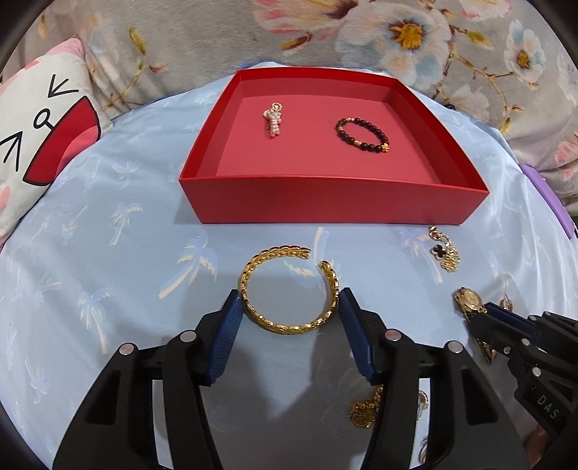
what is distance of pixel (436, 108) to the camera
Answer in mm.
287 mm
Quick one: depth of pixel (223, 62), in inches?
11.7 in
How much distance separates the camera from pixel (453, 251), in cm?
15.3 cm
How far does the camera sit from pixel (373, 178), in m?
0.126 m
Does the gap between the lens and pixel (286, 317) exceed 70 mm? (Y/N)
Y
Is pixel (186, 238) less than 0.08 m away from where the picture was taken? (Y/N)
N
